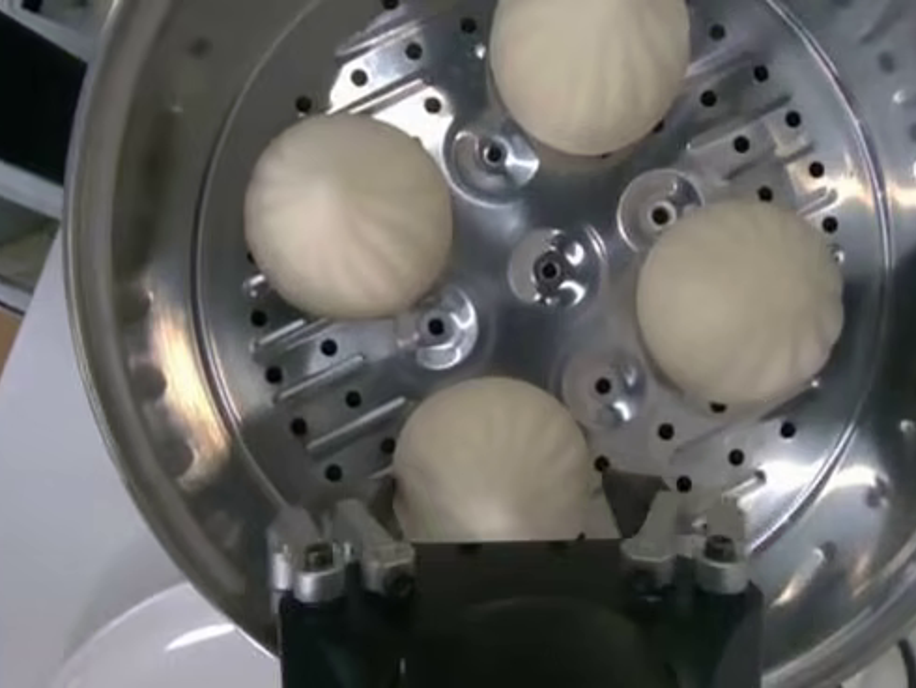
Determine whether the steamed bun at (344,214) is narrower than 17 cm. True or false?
True
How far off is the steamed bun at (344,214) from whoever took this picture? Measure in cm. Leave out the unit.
20.8
